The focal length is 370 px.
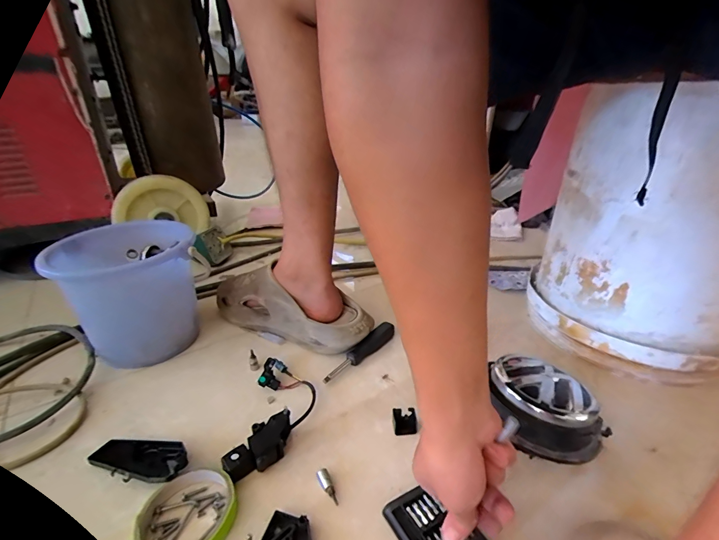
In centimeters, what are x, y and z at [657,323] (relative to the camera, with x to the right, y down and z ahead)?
(37.0, 6.7, 45.9)

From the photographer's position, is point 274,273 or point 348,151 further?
point 274,273

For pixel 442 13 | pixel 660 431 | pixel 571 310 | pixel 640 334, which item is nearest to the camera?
pixel 442 13

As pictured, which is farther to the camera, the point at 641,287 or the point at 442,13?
the point at 641,287

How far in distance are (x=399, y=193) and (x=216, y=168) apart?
3.092 feet

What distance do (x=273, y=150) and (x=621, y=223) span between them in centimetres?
43.7

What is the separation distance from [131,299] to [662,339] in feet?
2.260

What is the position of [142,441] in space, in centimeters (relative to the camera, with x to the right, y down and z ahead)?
(-24.3, 19.2, 41.5)

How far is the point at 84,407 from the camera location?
46.1 centimetres

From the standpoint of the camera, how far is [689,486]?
1.218 ft

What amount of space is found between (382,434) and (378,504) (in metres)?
0.082

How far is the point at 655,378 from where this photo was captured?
1.588ft

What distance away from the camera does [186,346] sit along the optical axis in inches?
22.53

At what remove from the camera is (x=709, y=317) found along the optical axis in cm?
43.9

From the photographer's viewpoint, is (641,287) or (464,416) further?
(641,287)

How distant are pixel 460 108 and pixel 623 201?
0.377 metres

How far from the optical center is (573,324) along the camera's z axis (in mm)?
527

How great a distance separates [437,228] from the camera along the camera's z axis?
0.676ft

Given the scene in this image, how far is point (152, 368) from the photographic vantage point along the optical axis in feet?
1.768

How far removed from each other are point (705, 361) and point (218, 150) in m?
1.091

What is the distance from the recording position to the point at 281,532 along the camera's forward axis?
0.326 meters

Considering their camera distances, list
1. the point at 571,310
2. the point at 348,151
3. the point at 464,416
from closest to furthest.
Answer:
the point at 348,151, the point at 464,416, the point at 571,310

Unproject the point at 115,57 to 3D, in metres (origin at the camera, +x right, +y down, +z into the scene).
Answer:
(-0.484, -0.420, 0.733)
